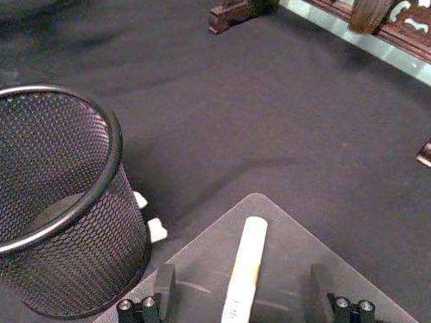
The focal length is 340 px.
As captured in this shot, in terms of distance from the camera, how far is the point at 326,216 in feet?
0.756

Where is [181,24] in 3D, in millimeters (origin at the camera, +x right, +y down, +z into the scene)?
(-38, -157, 390)

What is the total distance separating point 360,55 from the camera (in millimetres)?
356

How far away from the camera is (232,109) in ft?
0.983

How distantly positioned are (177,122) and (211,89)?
5.2 centimetres

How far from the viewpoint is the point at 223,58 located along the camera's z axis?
1.146 ft

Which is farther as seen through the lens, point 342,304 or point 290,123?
point 290,123

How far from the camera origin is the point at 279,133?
0.923 ft

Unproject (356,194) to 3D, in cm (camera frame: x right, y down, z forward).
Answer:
(10.2, 2.4, 24.2)

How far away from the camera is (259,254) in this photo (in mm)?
201

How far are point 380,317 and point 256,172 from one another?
123mm

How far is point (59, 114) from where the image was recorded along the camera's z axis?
17.5cm

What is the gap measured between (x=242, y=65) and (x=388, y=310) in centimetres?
24.8

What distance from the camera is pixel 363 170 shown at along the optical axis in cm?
25.6

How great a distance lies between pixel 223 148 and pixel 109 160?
0.144 metres

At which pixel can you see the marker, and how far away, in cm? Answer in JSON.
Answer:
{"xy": [244, 272], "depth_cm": 19.1}

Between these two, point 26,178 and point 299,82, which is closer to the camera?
point 26,178
